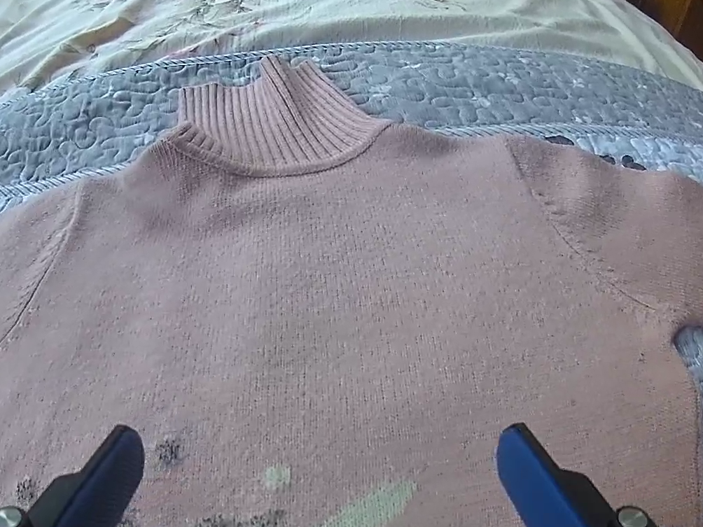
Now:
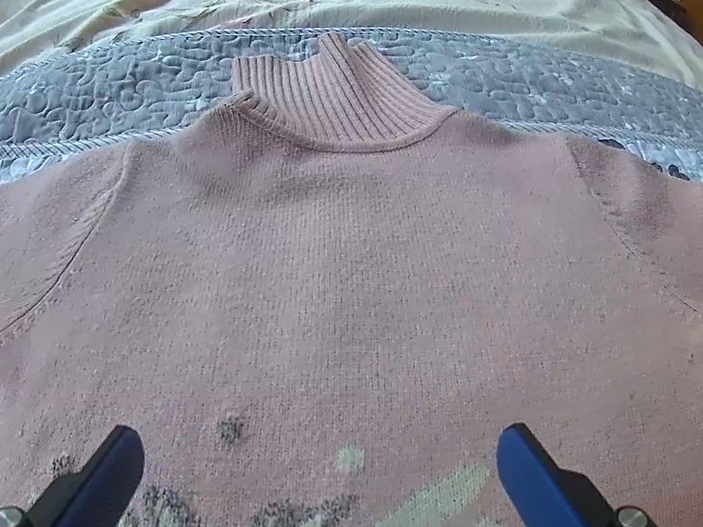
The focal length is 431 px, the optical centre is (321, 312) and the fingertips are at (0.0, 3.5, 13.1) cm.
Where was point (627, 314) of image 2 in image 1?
[569, 316]
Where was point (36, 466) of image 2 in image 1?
[4, 489]
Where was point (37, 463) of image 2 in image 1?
[4, 487]
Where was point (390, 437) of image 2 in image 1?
[315, 454]
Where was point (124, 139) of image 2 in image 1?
[78, 178]
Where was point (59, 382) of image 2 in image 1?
[21, 413]
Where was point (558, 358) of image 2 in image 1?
[491, 367]
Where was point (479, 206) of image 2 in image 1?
[412, 218]
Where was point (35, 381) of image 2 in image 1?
[1, 412]
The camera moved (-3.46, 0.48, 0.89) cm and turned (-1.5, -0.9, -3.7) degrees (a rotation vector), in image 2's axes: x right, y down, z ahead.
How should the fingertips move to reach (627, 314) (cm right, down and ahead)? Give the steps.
In image 1: (569, 316)
Lens distortion: too large to triangulate
Depth ≈ 20.5 cm
Right of the camera ≈ 17.8 cm
Down from the camera ≈ 0.1 cm
Offset = (right, down, depth) − fingertips = (17.8, 0.1, 20.5) − (0.0, 3.5, 13.1) = (17.8, -3.4, 7.4) cm
If I closed now, would that point be between the fingertips? no
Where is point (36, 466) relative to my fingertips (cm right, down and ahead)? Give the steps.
In image 1: (4, 489)
Lens distortion: too large to triangulate
Depth ≈ 16.4 cm
Right of the camera ≈ -13.7 cm
Down from the camera ≈ 7.4 cm
Offset = (right, down, depth) − fingertips = (-13.7, 7.4, 16.4) − (0.0, 3.5, 13.1) = (-13.7, 3.9, 3.3) cm
If I closed now, would that point be between the fingertips? no
